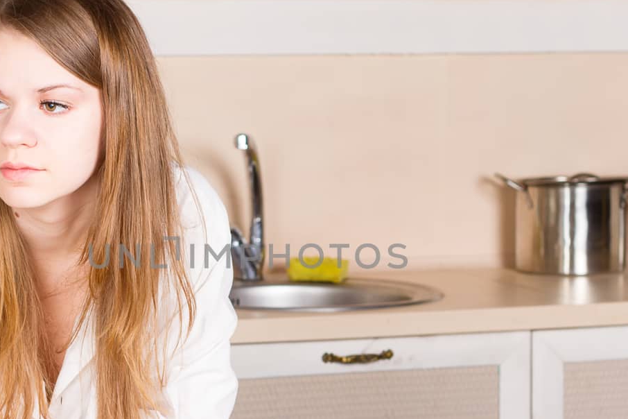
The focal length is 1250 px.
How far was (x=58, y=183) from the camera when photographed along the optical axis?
1321 millimetres

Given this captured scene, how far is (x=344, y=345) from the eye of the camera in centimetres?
229

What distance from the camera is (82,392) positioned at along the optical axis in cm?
146

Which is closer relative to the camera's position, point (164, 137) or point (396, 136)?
point (164, 137)

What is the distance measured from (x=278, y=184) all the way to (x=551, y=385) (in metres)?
0.83

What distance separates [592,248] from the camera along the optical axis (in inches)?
110

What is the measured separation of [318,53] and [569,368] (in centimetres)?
94

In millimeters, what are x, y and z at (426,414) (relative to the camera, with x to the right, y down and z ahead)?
(212, 386, 2355)

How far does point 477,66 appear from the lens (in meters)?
3.02

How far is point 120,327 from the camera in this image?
1.39 m

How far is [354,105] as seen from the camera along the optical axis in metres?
2.94

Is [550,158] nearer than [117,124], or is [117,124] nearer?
[117,124]

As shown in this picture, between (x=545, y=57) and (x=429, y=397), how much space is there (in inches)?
42.1

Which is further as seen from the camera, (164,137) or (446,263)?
(446,263)

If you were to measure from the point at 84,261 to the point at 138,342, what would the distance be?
14 centimetres

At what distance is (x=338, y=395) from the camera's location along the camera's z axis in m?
2.30

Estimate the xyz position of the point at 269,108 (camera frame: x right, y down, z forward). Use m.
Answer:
(-0.10, -0.23, 2.88)

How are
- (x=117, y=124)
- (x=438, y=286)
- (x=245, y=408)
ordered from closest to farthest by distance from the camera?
(x=117, y=124) < (x=245, y=408) < (x=438, y=286)

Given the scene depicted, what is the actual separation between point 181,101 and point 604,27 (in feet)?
3.43

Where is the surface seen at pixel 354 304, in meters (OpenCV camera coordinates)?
(0.09, 0.21, 2.77)

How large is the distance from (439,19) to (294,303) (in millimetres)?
756

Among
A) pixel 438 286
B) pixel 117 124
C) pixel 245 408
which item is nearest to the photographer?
pixel 117 124

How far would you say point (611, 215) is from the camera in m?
2.82
